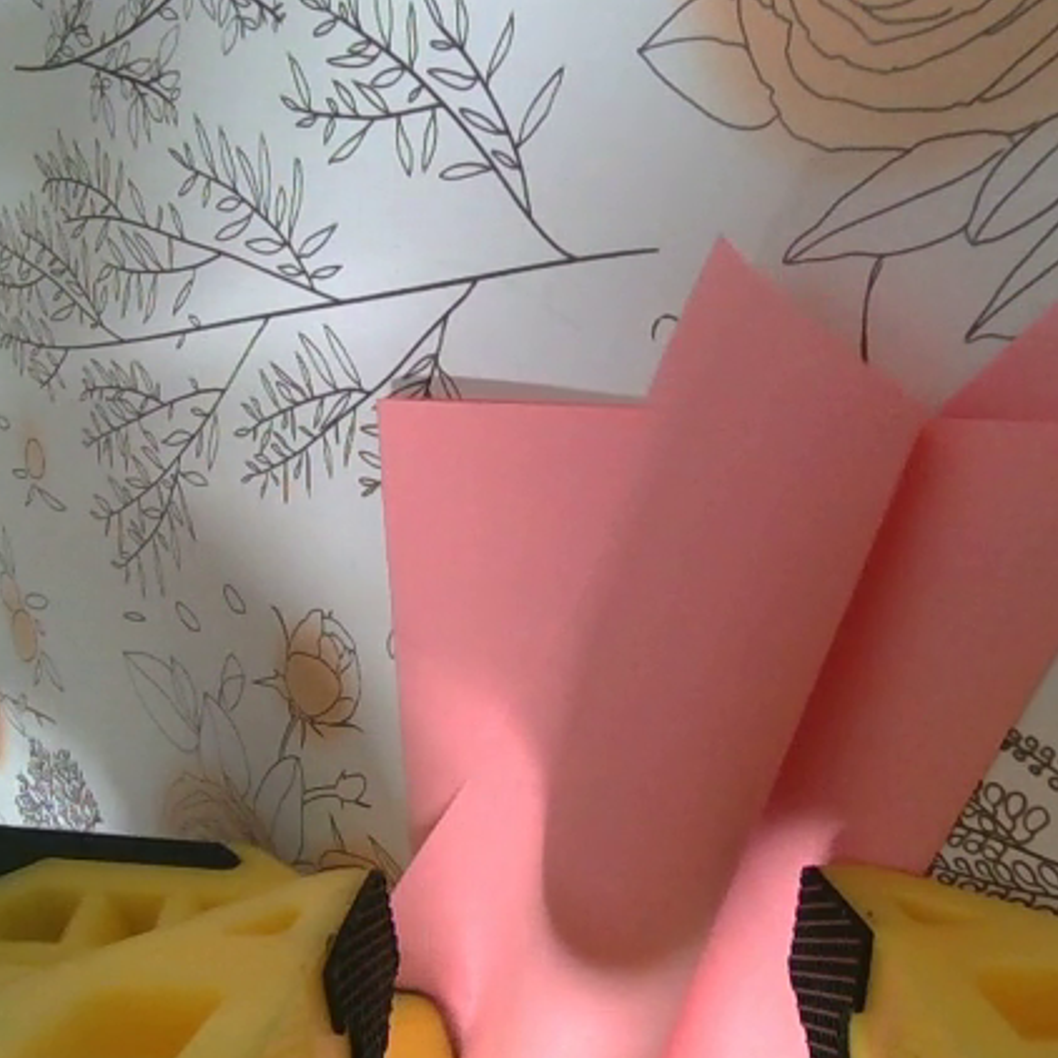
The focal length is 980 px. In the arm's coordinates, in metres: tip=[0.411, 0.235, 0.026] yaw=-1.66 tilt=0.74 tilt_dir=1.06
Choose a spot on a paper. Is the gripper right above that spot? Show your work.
Paper: pixel (783, 590)
Spot straight below the gripper: (653, 876)
Gap right in the picture ≈ 0.013 m
Gap up in the picture ≈ 0.031 m
Picture right, in the arm's axes = (cos(yaw), sin(yaw)) = (cos(-1.66), sin(-1.66)) = (-0.089, -0.996)
Picture up, in the arm's axes = (-sin(yaw), cos(yaw)) = (0.996, -0.089)
Move = gap right * picture right + gap up * picture up = 0.013 * (-0.089, -0.996) + 0.031 * (0.996, -0.089) = (0.030, -0.016) m
New position = tip + move = (0.411, 0.235) + (0.030, -0.016) = (0.441, 0.219) m
Length of the move = sqrt(0.030^2 + (-0.016)^2) = 0.034 m
Lined up (within 0.02 m)? 0.034 >= 0.02, so no
